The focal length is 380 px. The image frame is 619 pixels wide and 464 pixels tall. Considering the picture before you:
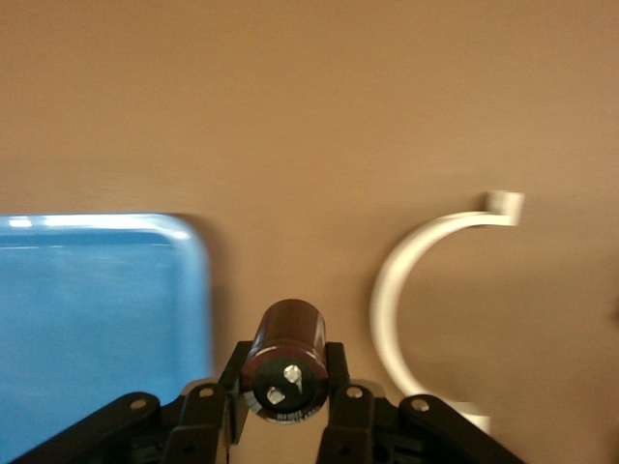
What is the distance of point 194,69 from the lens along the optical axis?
279 mm

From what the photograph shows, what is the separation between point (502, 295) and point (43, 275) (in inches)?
13.96

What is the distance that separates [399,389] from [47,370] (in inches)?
10.52

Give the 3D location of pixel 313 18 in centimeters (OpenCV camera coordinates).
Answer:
(0.1, -16.4, 28.1)

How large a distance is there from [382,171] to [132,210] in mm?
191

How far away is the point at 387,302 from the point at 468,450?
186 mm

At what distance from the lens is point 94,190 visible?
0.918 feet

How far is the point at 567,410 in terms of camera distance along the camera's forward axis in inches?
11.84

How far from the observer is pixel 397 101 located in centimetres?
28.5

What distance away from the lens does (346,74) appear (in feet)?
0.929

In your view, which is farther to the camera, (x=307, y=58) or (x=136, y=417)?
(x=307, y=58)

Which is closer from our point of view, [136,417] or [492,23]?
[136,417]

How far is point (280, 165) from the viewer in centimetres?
28.4

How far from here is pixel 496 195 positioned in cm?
28.6

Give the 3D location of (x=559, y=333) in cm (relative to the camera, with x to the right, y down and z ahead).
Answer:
(19.8, 7.9, 29.8)

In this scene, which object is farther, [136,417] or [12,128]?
[12,128]

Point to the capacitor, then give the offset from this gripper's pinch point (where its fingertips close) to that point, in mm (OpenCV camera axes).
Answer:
[284, 359], offset (1, -22, -42)

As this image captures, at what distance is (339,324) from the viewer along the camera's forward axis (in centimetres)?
29.1
